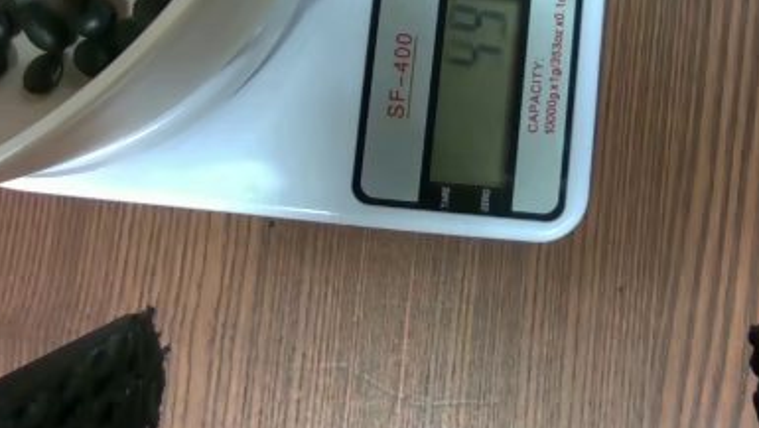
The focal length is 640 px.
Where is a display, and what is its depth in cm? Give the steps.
Location: (476, 115)
Endpoints: (439, 84), (513, 91)
Apparent size = √((513 - 439)² + (91 - 84)²) = 74 px
Actual size ≈ 2.0 cm
Distance from the camera = focal length × actual size / apparent size = 640 × 2.0 / 74 = 17.3 cm
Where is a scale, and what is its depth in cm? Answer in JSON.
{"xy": [409, 119], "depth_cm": 16.5}
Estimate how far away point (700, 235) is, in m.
0.18
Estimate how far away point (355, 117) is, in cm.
16.3
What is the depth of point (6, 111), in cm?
14.2
